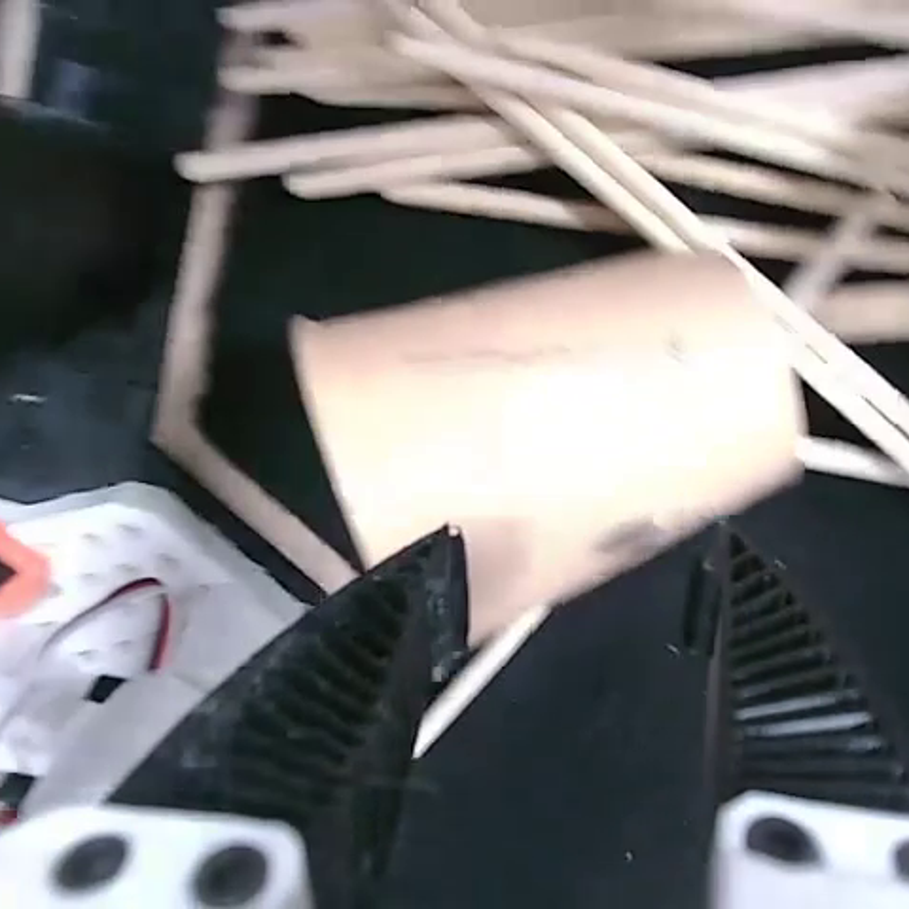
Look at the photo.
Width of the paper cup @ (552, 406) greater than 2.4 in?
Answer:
Yes.
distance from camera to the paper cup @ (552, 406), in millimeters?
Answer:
Approx. 161 mm.
